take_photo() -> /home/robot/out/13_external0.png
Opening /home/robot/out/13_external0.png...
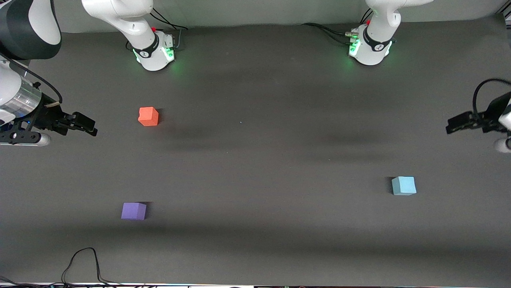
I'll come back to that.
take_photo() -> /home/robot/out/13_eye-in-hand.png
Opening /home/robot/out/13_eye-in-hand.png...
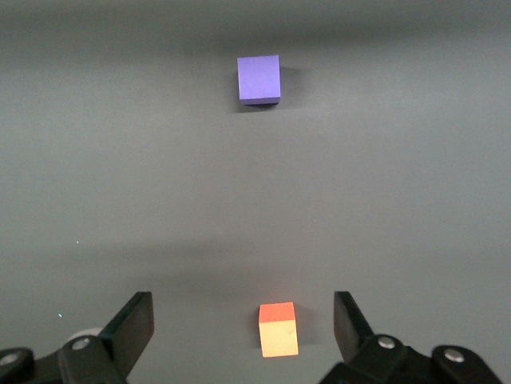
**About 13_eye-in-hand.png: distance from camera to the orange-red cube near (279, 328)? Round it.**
0.51 m

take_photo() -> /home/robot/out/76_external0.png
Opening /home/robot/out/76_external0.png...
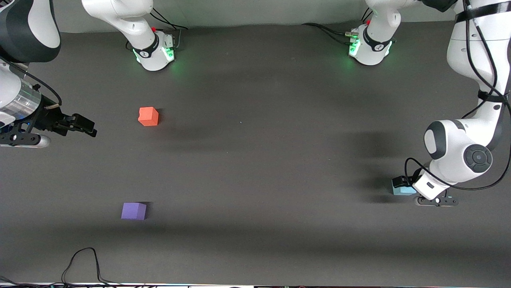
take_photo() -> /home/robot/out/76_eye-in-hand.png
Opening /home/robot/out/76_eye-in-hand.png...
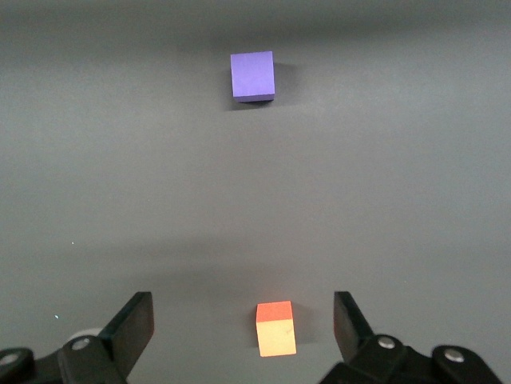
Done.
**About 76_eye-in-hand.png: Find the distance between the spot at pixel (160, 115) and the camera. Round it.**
0.52 m

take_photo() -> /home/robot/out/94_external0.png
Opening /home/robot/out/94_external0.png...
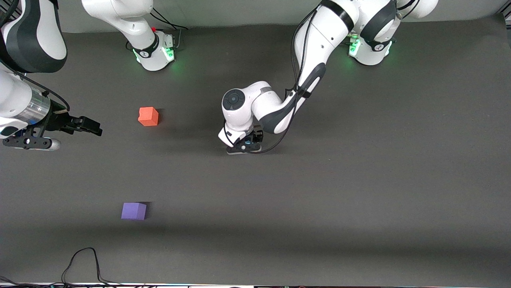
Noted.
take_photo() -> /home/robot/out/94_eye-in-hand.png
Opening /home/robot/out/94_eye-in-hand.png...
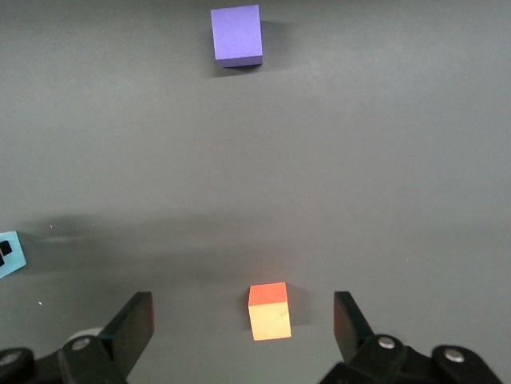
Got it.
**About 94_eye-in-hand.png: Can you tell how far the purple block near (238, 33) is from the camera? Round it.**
0.39 m

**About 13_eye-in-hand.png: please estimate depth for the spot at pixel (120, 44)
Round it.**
0.51 m

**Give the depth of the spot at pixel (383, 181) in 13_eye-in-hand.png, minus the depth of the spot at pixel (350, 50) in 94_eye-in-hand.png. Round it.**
0.08 m

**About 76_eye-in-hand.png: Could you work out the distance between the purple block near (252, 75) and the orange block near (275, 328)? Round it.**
0.40 m

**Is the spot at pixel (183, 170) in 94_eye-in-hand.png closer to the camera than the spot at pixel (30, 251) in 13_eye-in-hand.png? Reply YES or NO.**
YES

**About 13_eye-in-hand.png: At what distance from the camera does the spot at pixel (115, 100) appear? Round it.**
0.52 m

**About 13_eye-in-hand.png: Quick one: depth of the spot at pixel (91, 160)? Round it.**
0.54 m

